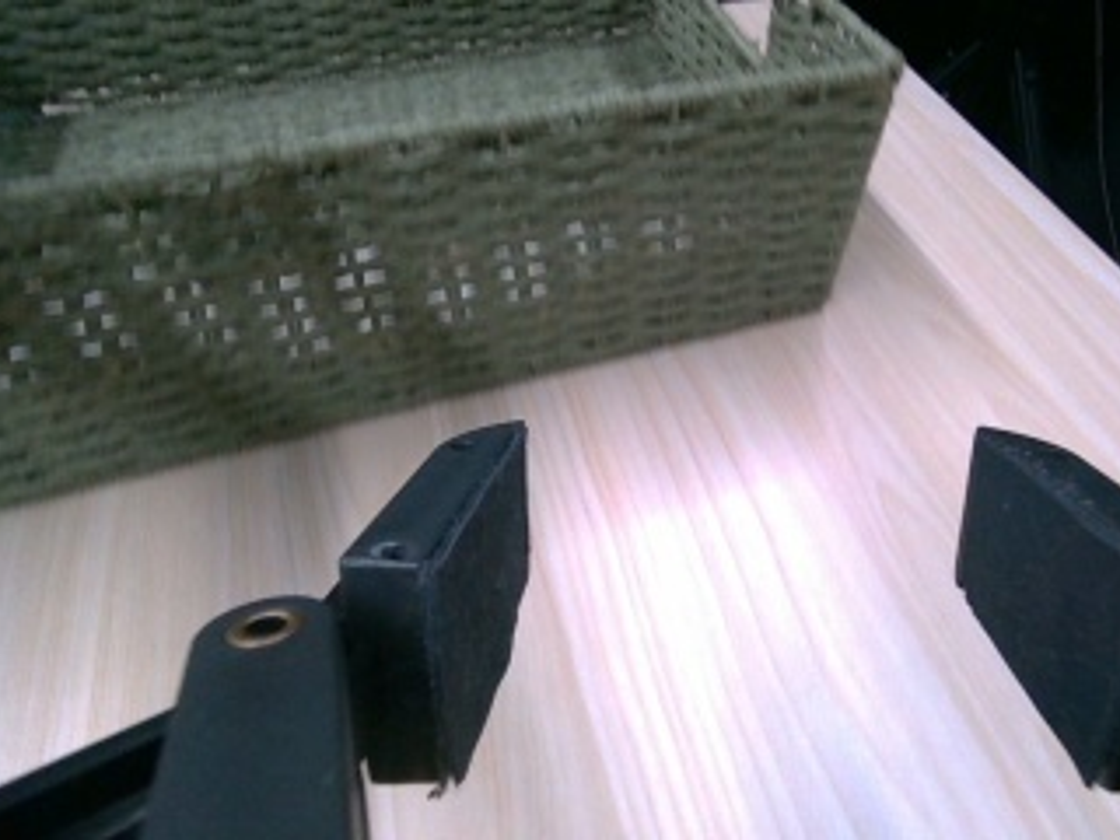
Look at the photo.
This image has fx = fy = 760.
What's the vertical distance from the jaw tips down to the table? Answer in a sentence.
I'd estimate 6.0 inches.
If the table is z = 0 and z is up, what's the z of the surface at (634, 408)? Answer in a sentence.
Its height is 0.0 inches.
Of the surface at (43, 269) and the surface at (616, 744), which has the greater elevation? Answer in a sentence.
The surface at (43, 269) is higher.
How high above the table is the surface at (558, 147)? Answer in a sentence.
Its height is 4.2 inches.
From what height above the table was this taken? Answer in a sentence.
The camera is at 9.6 inches.
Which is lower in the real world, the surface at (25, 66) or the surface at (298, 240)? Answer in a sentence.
It's the surface at (25, 66).
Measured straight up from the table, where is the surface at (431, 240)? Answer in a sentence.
Its height is 3.2 inches.
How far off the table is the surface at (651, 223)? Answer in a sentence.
It's 2.7 inches up.
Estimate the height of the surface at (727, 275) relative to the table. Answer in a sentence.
It's 1.4 inches up.
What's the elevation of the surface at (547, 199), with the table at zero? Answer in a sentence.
It's 3.5 inches up.
